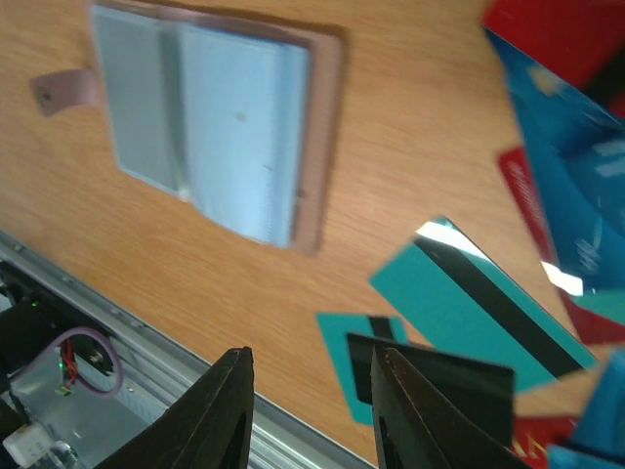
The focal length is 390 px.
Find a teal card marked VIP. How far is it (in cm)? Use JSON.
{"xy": [441, 282], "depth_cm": 17.1}
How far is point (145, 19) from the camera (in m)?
0.181
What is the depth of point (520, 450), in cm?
18.7
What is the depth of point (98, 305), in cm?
37.9
